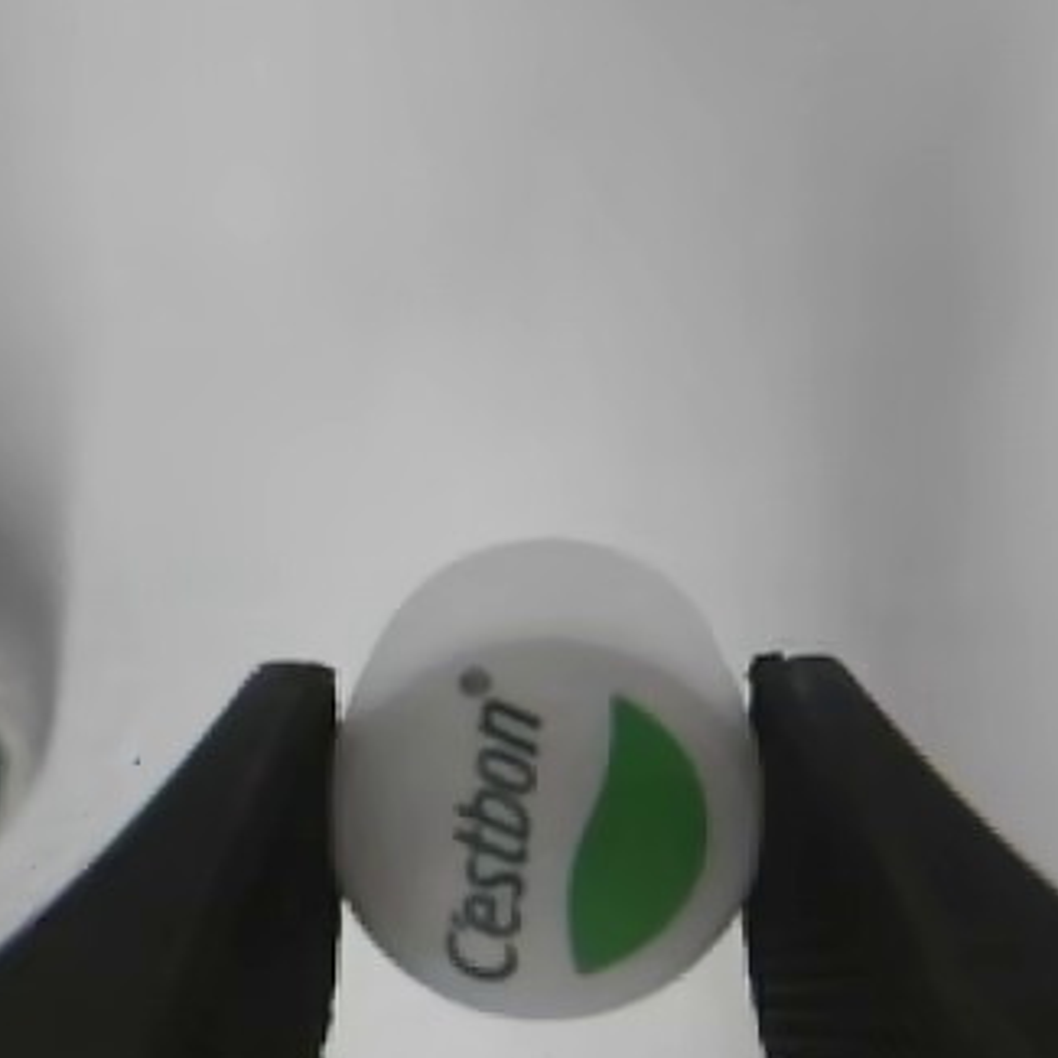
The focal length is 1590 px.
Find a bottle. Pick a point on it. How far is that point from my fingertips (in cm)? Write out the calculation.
Where the fingertips would meet: pixel (548, 780), depth: about 12.1 cm
Bottle: pixel (545, 763), depth: about 10.4 cm
Forward = object depth - fingertip depth = 10.4 - 12.1 = -1.7 cm
Right of the fingertips: about 0.0 cm
Down from the fingertips: about -0.5 cm
Straight-line distance = sqrt(forward^2 + right^2 + down^2) = sqrt((-1.7)^2 + 0.0^2 + (-0.5)^2) = 1.8 cm
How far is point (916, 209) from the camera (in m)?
0.330
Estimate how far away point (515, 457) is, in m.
0.336
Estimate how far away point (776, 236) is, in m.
0.331
